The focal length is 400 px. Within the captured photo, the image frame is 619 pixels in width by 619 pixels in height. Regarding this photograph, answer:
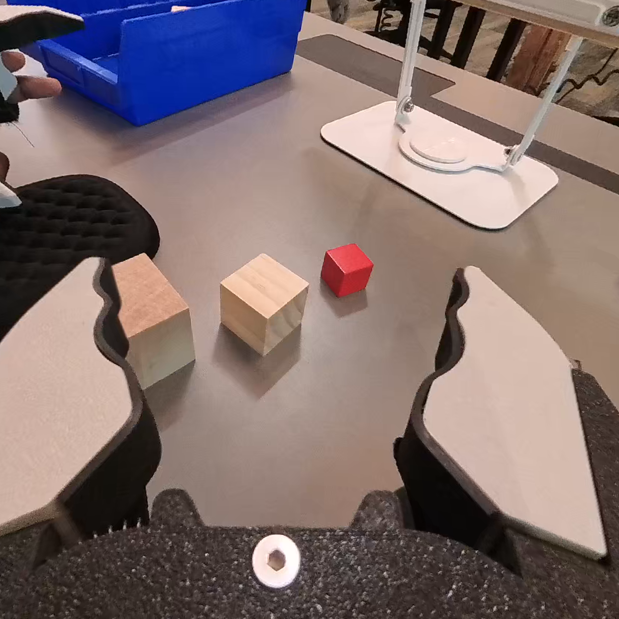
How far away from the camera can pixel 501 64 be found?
179.0 cm

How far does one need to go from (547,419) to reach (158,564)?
6.8 centimetres

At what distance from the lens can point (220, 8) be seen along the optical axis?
387 millimetres

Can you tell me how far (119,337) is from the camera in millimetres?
100

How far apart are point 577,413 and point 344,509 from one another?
15.2 centimetres

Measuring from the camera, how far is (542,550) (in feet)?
0.195

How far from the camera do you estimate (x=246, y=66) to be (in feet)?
1.561

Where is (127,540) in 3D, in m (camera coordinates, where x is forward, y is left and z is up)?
(0.052, 0.023, -0.029)

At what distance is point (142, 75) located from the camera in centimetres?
36.8

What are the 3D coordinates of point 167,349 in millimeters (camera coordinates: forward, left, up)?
(216, 78, -21)

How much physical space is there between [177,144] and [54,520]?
0.403 m

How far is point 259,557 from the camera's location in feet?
0.171

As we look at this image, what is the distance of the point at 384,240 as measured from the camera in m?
0.340

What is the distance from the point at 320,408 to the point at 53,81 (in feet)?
0.902

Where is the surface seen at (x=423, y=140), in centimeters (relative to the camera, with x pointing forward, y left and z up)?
(44.2, -12.4, 18.9)

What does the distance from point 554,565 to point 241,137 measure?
43.8 cm

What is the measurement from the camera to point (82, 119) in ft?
1.314

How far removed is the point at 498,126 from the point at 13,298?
55.6 cm
